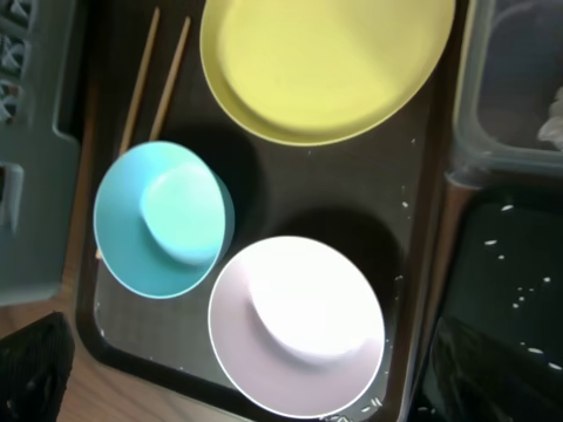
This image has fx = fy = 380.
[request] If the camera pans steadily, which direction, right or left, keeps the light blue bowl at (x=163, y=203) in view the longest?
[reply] left
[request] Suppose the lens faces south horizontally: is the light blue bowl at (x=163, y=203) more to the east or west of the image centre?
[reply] east
